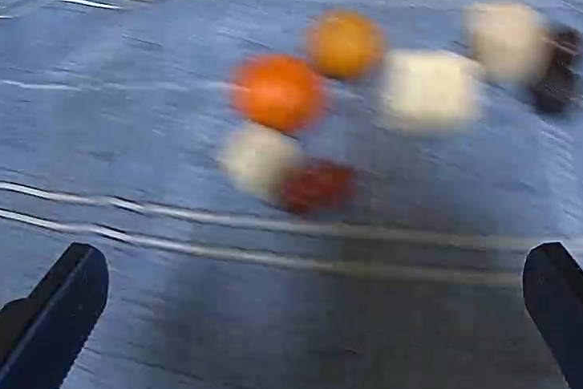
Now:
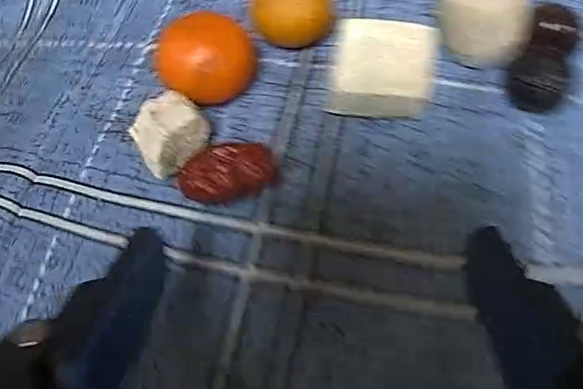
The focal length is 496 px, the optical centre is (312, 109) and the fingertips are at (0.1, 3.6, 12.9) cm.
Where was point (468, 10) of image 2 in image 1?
[495, 39]
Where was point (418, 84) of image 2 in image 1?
[458, 102]
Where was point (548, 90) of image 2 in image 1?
[563, 99]
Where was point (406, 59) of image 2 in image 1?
[446, 82]
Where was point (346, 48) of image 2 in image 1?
[395, 76]
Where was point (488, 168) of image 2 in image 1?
[520, 166]
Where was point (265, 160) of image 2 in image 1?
[342, 175]
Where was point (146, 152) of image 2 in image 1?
[240, 177]
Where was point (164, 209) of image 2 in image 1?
[265, 224]
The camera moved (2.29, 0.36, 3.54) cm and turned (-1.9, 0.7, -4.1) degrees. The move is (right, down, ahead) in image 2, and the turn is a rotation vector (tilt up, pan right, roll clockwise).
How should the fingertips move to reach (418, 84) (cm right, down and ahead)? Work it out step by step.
In image 1: (458, 102)
Lens distortion: too large to triangulate
Depth ≈ 15.5 cm
Right of the camera = (x - centre x) * depth / focal length = (418 - 312) * 15.5 / 496 = 3.3 cm
Down from the camera = (y - centre y) * depth / focal length = (84 - 109) * 15.5 / 496 = -0.8 cm
From the fingertips = (right, down, depth) - fingertips = (3.3, -0.8, 15.5) - (0.1, 3.6, 12.9) = (3.2, -4.4, 2.6) cm
Would closing now pinch that exact spot? no
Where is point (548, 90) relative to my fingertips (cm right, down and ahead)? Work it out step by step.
In image 1: (563, 99)
Lens distortion: too large to triangulate
Depth ≈ 15.8 cm
Right of the camera ≈ 8.2 cm
Down from the camera ≈ -0.7 cm
From the fingertips = (right, down, depth) - fingertips = (8.2, -0.7, 15.8) - (0.1, 3.6, 12.9) = (8.1, -4.3, 2.9) cm
Would closing now pinch that exact spot? no
